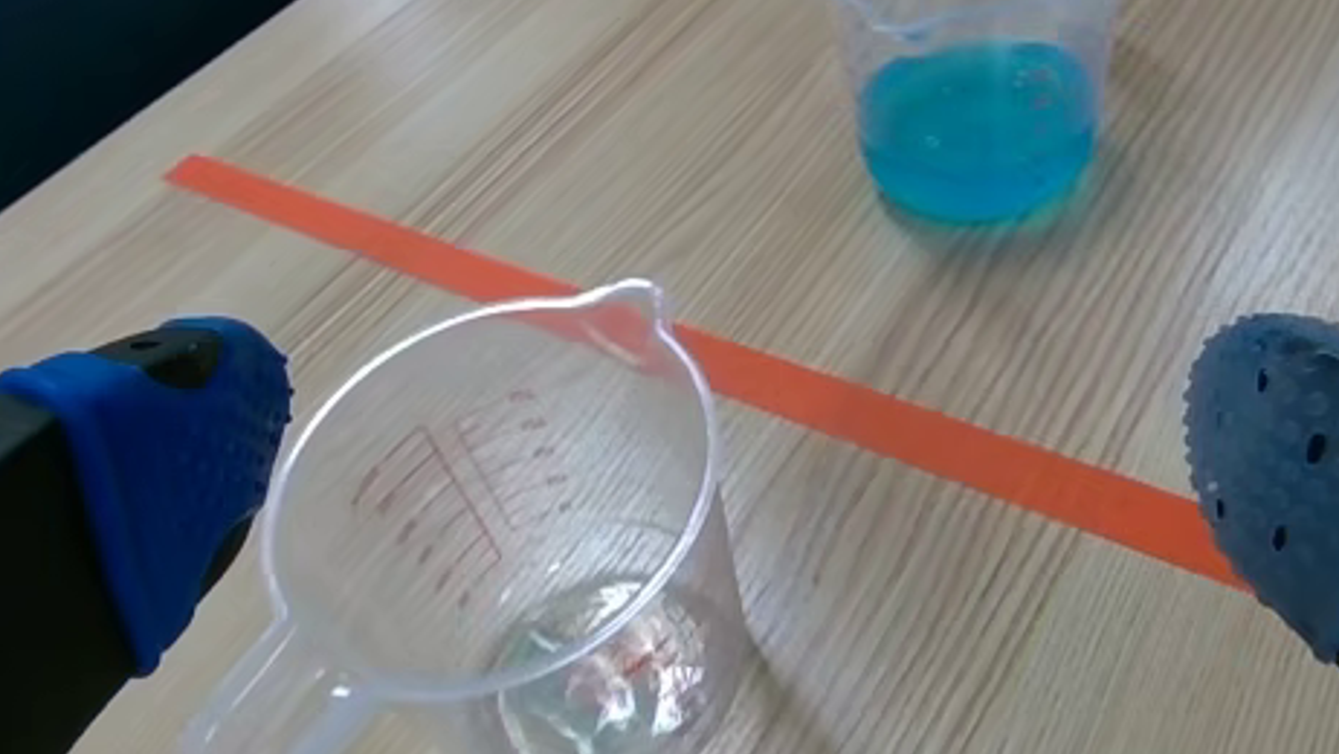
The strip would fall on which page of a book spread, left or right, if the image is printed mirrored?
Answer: Left
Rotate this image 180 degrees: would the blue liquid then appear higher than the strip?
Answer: No
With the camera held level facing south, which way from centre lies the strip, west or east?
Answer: West
